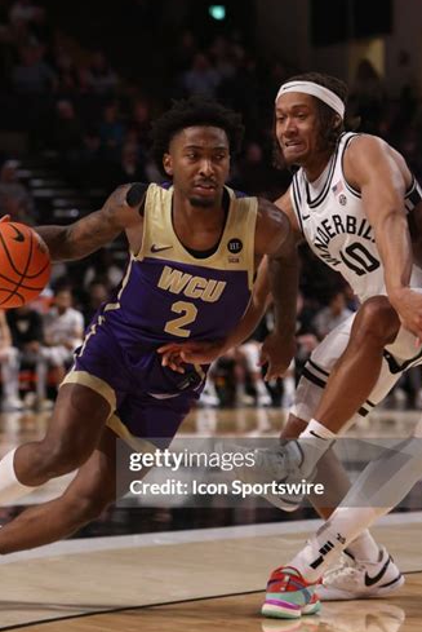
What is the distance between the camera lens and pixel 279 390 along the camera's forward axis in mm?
15142

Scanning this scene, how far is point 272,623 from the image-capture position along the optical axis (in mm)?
4343

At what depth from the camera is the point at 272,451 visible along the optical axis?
4.49 meters

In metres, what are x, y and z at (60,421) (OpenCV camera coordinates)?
(-0.46, 0.32, 4.44)

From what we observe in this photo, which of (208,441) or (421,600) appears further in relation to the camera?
(208,441)

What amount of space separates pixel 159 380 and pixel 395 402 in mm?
10942

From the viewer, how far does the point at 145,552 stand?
5529mm

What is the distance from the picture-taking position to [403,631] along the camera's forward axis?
4237 mm

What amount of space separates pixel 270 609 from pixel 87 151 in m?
12.6

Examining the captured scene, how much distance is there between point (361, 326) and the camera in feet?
14.7

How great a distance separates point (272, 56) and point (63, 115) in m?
6.28

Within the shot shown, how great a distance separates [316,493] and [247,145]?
13.1 meters

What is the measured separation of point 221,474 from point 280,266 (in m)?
3.51

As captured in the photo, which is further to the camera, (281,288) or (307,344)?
(307,344)

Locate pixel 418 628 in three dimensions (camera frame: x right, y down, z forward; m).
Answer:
(0.60, 0.91, 4.27)

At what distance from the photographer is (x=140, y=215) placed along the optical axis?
4.61 m

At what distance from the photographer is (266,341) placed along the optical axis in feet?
16.1

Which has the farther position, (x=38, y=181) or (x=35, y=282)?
(x=38, y=181)

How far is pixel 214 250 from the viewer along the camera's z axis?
459cm

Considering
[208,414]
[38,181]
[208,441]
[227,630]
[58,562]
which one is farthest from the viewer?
[38,181]

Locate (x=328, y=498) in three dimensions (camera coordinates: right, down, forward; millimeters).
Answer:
(390, 605, 4883)

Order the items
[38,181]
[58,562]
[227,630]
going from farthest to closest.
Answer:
[38,181]
[58,562]
[227,630]

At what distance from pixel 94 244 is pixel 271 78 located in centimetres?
1545
